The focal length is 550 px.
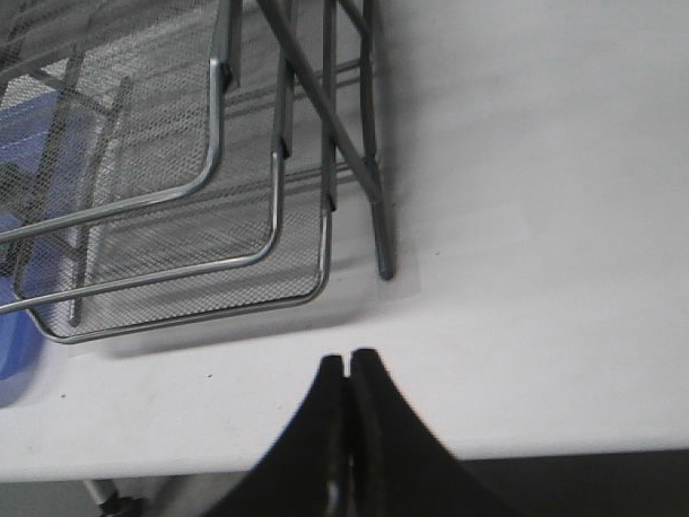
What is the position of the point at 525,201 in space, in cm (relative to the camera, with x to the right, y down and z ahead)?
(11.7, -3.7, 35.9)

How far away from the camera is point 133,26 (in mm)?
335

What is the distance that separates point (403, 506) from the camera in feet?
0.208

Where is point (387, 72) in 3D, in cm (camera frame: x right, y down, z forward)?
(3.6, -15.2, 45.3)

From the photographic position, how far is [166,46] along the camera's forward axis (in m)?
0.312

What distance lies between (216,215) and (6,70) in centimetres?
17.6

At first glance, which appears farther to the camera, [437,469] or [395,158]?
[395,158]

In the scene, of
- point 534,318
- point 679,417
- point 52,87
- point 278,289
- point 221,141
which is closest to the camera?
point 221,141

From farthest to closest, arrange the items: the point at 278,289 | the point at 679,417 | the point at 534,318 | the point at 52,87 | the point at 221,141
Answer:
1. the point at 52,87
2. the point at 278,289
3. the point at 534,318
4. the point at 679,417
5. the point at 221,141

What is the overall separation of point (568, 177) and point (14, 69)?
1.253 ft

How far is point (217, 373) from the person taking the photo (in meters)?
0.404

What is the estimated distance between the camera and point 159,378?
42.3cm

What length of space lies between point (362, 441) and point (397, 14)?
18.10 inches

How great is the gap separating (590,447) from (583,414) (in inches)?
0.64

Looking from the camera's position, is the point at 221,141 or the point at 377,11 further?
the point at 377,11

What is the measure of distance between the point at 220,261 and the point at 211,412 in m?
0.138

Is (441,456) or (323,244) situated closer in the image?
(441,456)

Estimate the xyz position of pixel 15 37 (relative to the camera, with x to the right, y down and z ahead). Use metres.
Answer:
(-0.239, -0.161, 0.403)

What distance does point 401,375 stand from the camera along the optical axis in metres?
0.348

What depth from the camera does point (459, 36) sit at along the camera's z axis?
439mm

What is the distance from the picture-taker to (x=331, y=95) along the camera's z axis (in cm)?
36.1

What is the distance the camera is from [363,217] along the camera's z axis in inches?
16.00

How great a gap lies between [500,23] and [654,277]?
0.231 metres
